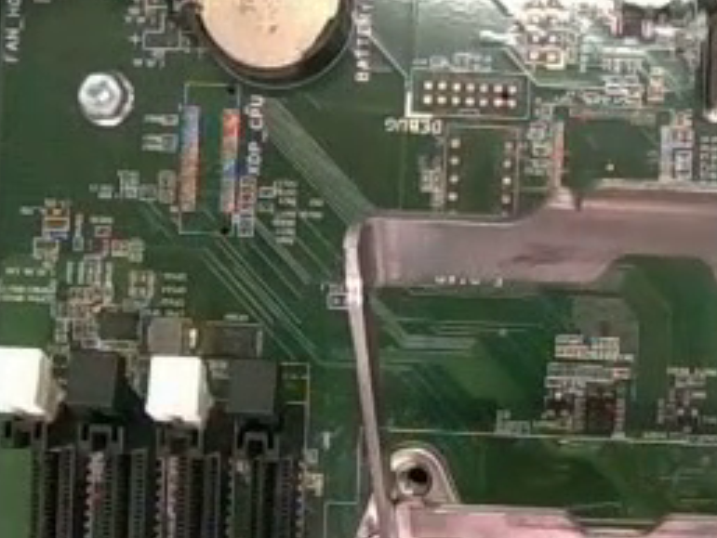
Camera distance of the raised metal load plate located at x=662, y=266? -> Roughly 0.157 metres
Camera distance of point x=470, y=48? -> Roughly 0.161 metres
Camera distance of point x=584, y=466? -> Roughly 0.155 metres
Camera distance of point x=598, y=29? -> Roughly 0.159 metres
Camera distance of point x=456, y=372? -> Roughly 0.159 metres
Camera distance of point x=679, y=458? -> Roughly 0.153 metres
